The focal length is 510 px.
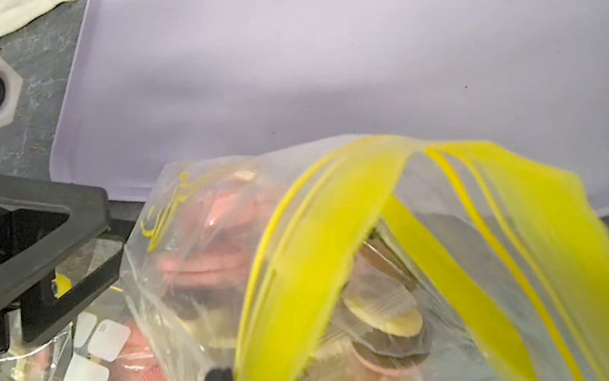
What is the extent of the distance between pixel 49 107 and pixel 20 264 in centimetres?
28.4

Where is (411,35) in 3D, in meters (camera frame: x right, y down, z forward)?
(0.059, -0.083, 0.290)

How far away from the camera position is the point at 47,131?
411mm

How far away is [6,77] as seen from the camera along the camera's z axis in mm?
216

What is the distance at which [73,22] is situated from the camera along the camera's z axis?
1.407ft

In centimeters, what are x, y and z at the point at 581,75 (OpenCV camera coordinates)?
(12.6, -5.2, 25.3)

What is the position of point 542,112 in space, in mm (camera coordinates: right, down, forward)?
(110, -37, 256)

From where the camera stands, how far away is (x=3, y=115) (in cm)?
21.8

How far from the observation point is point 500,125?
0.262 metres

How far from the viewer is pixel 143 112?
0.361m

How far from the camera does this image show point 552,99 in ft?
0.838

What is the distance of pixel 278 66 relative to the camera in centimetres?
32.2

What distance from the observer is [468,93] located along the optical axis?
27.1 centimetres
